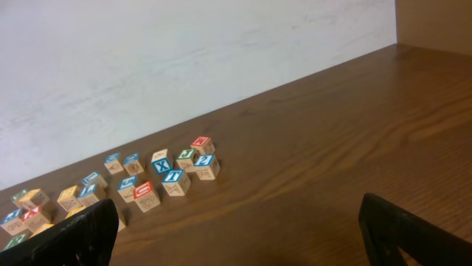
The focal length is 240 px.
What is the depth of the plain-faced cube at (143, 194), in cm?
38.0
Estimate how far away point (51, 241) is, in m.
0.06
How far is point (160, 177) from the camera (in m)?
0.44
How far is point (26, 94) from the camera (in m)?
0.53
